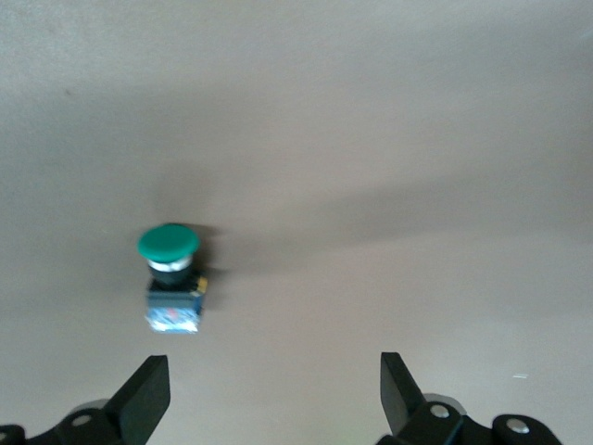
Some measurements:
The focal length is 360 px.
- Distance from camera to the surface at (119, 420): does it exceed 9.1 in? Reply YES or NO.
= NO.
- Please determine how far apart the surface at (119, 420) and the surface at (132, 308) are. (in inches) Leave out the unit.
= 7.7
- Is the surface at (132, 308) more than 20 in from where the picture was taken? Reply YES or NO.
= NO.
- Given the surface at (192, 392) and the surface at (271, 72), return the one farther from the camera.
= surface at (192, 392)
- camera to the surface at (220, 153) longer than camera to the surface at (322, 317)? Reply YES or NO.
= NO.
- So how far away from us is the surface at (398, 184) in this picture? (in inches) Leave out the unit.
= 10.0
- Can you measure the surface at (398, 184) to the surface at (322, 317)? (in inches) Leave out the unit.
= 5.1
